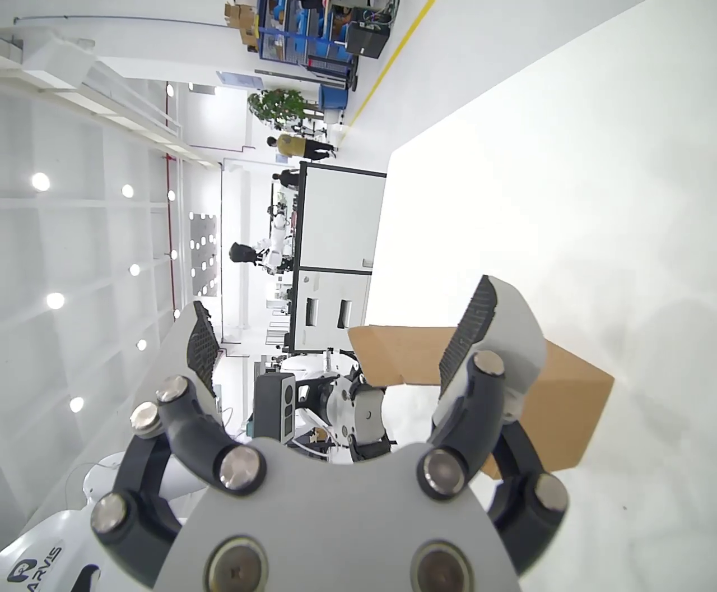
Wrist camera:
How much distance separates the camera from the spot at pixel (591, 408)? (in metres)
0.173 m
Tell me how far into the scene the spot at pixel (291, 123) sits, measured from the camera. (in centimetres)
527.7 cm
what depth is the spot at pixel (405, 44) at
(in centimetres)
242.7 cm
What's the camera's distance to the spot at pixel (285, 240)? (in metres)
2.137 m
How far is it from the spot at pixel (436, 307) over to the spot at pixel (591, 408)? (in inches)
9.9 in
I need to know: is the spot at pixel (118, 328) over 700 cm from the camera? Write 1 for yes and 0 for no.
0
